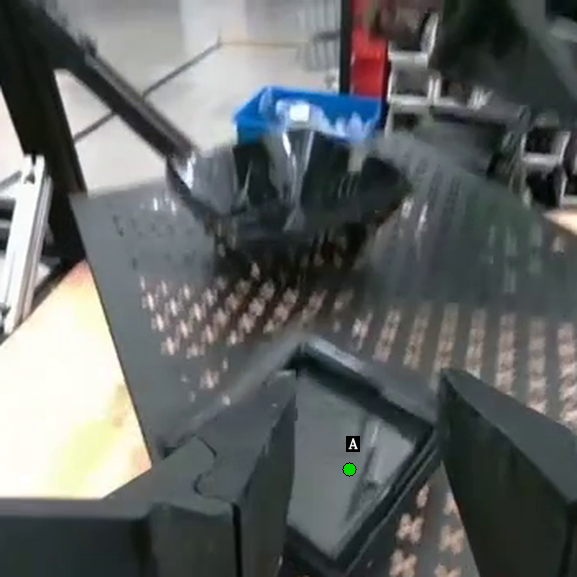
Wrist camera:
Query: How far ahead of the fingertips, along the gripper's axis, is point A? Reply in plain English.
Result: Measured along the approach axis, the fingertips are short of point A by 3.9 centimeters.
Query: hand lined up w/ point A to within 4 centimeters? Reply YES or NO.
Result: NO
